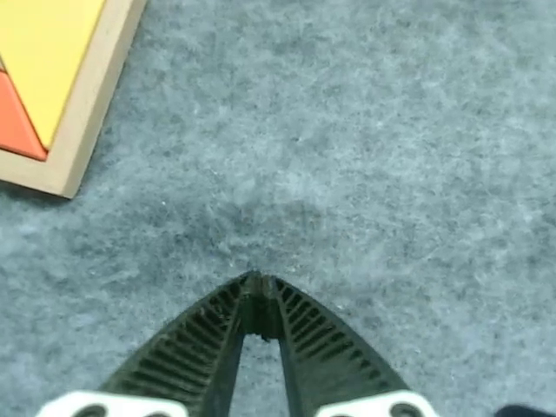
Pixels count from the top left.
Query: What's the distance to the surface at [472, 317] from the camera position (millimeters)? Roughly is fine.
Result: 131
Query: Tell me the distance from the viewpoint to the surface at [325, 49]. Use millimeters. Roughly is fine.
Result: 147
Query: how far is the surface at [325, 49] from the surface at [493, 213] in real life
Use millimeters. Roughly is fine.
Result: 84
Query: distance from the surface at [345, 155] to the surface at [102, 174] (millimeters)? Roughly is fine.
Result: 87
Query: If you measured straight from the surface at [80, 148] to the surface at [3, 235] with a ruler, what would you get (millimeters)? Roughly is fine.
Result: 41
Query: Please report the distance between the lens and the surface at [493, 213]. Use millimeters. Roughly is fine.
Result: 135
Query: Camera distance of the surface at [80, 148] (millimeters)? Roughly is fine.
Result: 136
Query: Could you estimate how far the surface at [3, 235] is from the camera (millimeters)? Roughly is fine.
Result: 137
